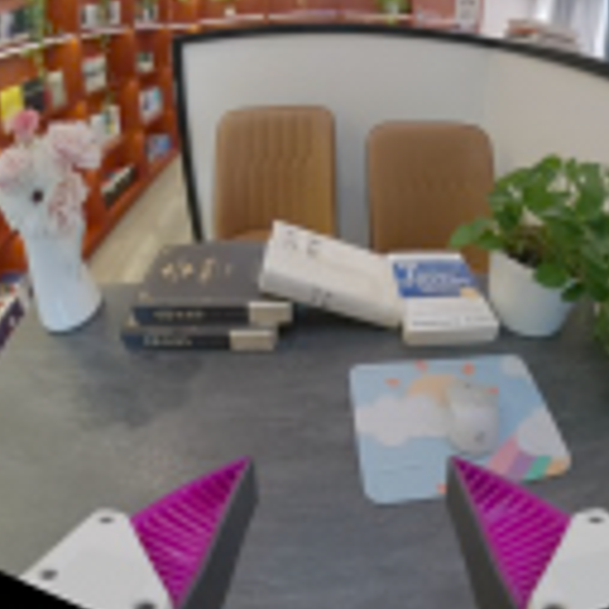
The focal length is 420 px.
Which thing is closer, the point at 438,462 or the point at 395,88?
the point at 438,462

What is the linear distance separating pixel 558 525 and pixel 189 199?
1691mm

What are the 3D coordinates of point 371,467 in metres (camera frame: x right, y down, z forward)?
(0.071, 0.179, 0.433)

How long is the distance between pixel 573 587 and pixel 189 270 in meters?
0.637

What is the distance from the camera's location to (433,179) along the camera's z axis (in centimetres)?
113.2

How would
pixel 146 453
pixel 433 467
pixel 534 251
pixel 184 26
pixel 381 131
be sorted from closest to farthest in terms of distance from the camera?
pixel 433 467 → pixel 146 453 → pixel 534 251 → pixel 381 131 → pixel 184 26

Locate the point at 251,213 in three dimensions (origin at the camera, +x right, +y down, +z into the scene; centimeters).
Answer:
(-18.9, -31.9, 144.8)

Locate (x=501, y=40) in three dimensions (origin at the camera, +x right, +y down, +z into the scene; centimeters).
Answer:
(62.3, -87.5, 106.5)

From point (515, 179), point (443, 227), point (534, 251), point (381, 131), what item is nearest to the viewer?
point (515, 179)

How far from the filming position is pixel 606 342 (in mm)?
515

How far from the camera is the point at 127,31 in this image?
93.69 inches

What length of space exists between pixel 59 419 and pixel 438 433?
0.500m

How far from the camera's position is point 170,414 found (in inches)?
19.91

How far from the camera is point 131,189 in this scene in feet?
9.731

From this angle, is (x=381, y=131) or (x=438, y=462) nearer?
(x=438, y=462)

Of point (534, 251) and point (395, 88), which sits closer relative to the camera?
point (534, 251)

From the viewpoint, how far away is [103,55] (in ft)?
7.327

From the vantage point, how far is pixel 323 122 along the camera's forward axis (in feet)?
4.269

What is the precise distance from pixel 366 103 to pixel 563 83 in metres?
0.730

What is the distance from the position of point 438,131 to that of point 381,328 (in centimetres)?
75.2

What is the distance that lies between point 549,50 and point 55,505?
53.38 inches

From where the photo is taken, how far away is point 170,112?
373.4 cm

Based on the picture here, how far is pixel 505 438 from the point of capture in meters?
0.443
